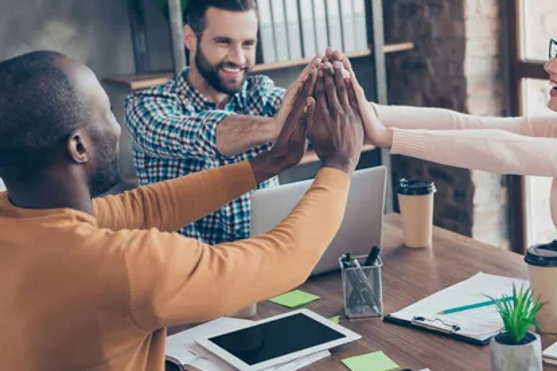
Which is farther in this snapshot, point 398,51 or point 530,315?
point 398,51

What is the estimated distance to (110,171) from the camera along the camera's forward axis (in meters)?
1.43

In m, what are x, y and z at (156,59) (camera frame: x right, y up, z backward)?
(-0.50, 0.52, -3.55)

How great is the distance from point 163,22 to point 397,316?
2.16 m

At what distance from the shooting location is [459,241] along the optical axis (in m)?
2.19

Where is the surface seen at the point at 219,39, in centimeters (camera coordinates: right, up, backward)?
(-18, 45, -262)

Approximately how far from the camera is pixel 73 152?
136 centimetres

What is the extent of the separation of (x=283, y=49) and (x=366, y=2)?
445 mm

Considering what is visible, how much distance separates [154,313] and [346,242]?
2.75 ft

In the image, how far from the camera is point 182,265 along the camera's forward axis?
1283 mm

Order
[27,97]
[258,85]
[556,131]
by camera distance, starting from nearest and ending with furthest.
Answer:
[27,97]
[556,131]
[258,85]

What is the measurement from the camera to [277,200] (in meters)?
1.93

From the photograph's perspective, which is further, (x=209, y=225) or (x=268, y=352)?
(x=209, y=225)

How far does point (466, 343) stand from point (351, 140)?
0.44 m

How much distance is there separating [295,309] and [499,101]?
6.93ft

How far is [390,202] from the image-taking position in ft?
12.7

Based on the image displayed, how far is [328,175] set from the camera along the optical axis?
1.58 metres

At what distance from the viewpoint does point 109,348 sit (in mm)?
1304

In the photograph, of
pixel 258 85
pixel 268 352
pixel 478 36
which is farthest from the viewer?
pixel 478 36

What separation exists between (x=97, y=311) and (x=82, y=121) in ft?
1.01

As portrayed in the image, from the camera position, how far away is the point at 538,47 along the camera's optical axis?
3.49m

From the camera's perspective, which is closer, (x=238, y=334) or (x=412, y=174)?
(x=238, y=334)

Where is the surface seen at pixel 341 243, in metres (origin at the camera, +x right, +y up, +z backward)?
(0.15, -0.14, -2.03)
